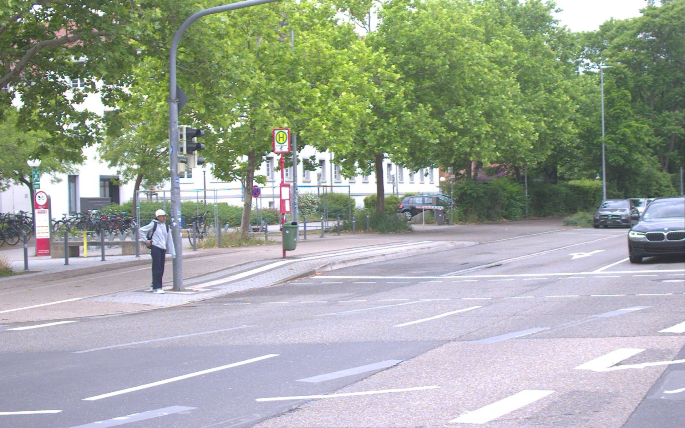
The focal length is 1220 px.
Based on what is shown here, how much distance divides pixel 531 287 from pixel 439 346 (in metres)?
9.63

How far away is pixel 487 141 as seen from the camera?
4978 centimetres

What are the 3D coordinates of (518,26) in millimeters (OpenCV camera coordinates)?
(9561, -9729, 65443)

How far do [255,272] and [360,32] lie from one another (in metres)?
22.1

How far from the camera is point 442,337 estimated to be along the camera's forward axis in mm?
14160

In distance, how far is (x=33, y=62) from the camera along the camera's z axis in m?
26.8

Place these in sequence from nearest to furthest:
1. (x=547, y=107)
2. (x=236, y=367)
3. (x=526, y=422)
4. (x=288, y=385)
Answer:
(x=526, y=422) → (x=288, y=385) → (x=236, y=367) → (x=547, y=107)

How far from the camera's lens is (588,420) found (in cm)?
857

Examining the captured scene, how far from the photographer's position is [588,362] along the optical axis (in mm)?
11550

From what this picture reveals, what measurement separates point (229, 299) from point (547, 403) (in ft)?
47.5

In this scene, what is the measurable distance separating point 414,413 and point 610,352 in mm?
3817

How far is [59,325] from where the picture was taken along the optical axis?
60.3 ft

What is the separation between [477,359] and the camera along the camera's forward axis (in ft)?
39.3

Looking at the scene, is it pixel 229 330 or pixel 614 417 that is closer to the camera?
pixel 614 417

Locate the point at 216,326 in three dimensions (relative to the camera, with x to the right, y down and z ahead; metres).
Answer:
(-1.70, 1.60, 16.86)

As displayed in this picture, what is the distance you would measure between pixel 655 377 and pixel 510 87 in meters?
42.6

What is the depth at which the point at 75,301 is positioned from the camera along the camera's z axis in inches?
887

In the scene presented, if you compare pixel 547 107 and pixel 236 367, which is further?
pixel 547 107

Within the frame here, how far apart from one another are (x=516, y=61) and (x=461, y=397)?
54.6 metres

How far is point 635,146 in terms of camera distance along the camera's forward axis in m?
67.4

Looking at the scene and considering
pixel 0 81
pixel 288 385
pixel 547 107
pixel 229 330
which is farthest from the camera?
pixel 547 107

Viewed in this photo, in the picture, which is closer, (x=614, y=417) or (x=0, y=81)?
(x=614, y=417)

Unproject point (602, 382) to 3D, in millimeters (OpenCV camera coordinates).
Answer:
(2192, 1437, 10229)
